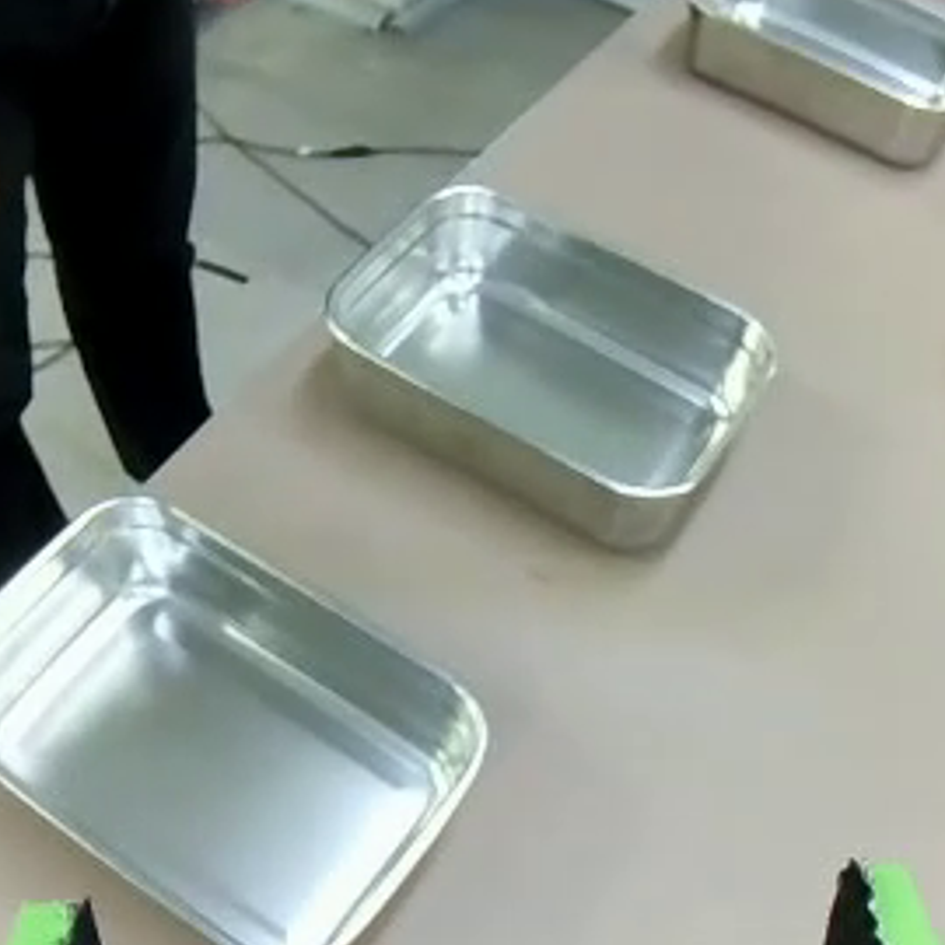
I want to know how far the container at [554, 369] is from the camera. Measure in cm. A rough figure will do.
62
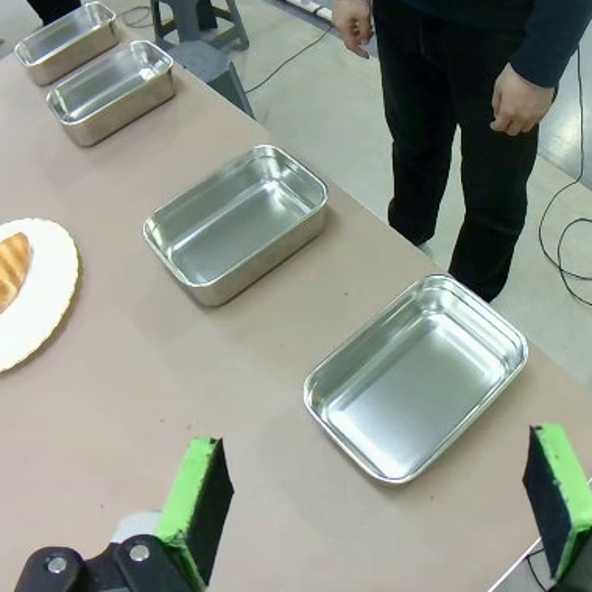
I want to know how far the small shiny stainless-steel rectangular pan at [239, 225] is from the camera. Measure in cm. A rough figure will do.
64
